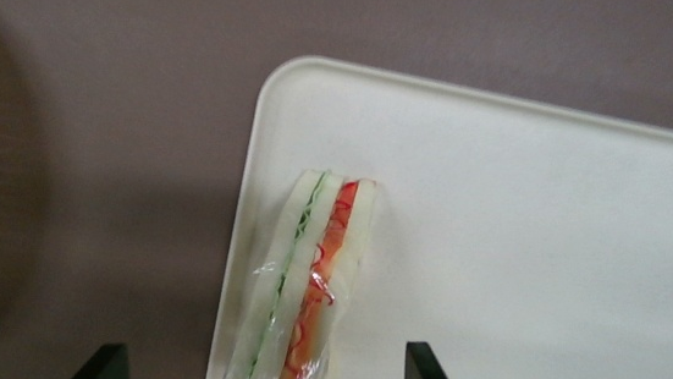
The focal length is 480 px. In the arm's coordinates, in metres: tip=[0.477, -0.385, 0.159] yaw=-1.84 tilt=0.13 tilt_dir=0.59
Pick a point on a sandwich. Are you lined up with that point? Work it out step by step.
Sandwich: pixel (301, 296)
Going straight down, the gripper lands at: (325, 264)
Error right in the image ~ -0.013 m
Error up in the image ~ -0.016 m
Image right, in the arm's axes = (cos(yaw), sin(yaw)) = (cos(-1.84), sin(-1.84)) = (-0.266, -0.964)
Image up, in the arm's axes = (-sin(yaw), cos(yaw)) = (0.964, -0.266)
Move = error right * image right + error up * image up = -0.013 * (-0.266, -0.964) + (-0.016) * (0.964, -0.266) = (-0.012, 0.017) m
Goal = tip + move = (0.477, -0.385) + (-0.012, 0.017) = (0.465, -0.368) m
Length of the move = sqrt((-0.012)**2 + 0.017**2) = 0.021 m
Lined up (within 0.02 m)? 0.021 >= 0.02, so no
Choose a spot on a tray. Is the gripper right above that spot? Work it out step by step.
Tray: pixel (519, 272)
Going straight down, the gripper lands at: (325, 264)
Error right in the image ~ 0.121 m
Error up in the image ~ -0.011 m
Image right, in the arm's axes = (cos(yaw), sin(yaw)) = (cos(-1.84), sin(-1.84)) = (-0.266, -0.964)
Image up, in the arm's axes = (-sin(yaw), cos(yaw)) = (0.964, -0.266)
Move = error right * image right + error up * image up = 0.121 * (-0.266, -0.964) + (-0.011) * (0.964, -0.266) = (-0.043, -0.114) m
Goal = tip + move = (0.477, -0.385) + (-0.043, -0.114) = (0.434, -0.499) m
Length of the move = sqrt((-0.043)**2 + (-0.114)**2) = 0.122 m
Lined up (within 0.02 m)? 0.122 >= 0.02, so no
